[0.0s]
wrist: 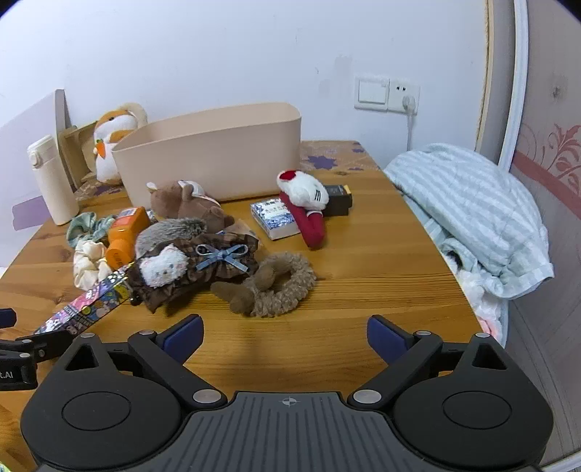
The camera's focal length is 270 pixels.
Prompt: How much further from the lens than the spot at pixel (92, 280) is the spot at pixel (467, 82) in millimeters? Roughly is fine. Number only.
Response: 249

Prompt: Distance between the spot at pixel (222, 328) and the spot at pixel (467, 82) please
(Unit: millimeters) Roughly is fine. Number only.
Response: 810

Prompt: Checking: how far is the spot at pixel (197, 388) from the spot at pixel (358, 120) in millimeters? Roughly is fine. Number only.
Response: 689

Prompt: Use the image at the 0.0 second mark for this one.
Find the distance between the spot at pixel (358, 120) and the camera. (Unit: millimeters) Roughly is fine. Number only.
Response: 606

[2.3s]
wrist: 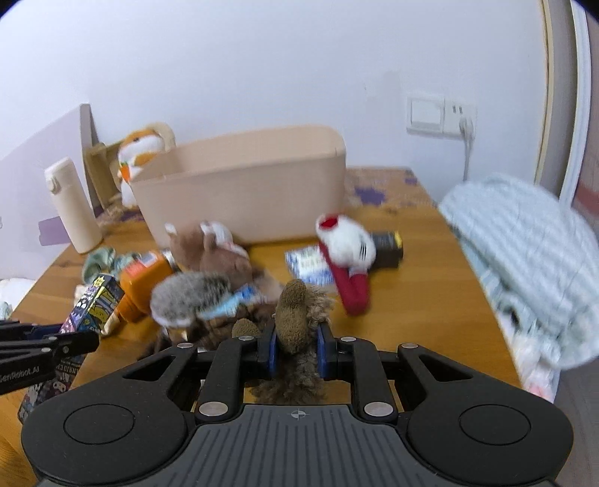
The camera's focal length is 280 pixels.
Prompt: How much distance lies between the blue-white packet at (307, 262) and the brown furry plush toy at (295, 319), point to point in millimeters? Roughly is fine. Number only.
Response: 177

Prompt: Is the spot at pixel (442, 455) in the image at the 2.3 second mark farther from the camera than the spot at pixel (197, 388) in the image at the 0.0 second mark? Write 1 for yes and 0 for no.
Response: 0

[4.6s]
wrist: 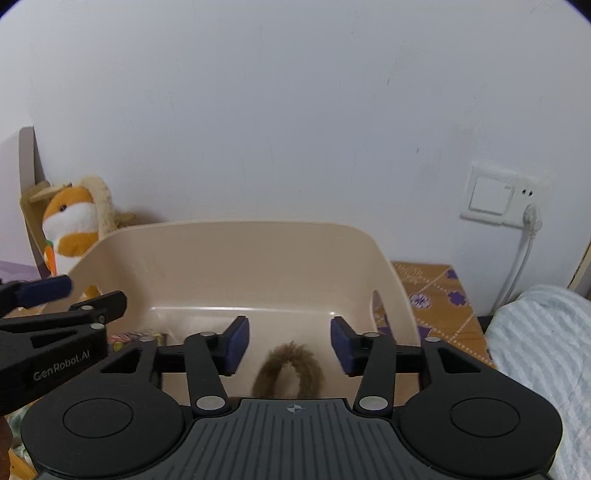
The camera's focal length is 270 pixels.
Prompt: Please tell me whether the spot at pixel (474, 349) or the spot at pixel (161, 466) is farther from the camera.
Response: spot at pixel (474, 349)

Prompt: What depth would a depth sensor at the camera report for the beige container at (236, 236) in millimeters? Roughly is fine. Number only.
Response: 284

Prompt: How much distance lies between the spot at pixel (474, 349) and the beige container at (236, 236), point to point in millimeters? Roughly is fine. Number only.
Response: 311

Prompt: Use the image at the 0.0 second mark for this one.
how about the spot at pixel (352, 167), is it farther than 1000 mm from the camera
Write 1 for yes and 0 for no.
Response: 0

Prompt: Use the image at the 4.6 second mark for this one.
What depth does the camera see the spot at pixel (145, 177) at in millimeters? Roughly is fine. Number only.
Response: 387

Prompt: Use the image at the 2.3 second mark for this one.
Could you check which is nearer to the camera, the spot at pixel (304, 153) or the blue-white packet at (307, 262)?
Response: blue-white packet at (307, 262)

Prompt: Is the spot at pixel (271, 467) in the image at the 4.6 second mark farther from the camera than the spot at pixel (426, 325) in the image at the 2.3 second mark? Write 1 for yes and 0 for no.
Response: 0

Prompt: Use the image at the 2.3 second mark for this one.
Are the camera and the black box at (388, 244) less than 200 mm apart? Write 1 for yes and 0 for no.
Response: 0

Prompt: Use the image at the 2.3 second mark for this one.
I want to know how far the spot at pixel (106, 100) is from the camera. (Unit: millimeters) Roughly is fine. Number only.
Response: 516

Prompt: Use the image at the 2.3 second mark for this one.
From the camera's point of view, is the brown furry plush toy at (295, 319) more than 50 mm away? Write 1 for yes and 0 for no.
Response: 1

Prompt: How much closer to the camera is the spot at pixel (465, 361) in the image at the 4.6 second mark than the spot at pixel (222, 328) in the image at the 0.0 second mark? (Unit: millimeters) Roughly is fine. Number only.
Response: 163

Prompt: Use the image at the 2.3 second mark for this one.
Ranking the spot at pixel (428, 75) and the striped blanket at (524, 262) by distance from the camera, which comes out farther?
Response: spot at pixel (428, 75)

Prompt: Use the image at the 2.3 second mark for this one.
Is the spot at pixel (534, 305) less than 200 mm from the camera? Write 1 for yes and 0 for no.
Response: 0

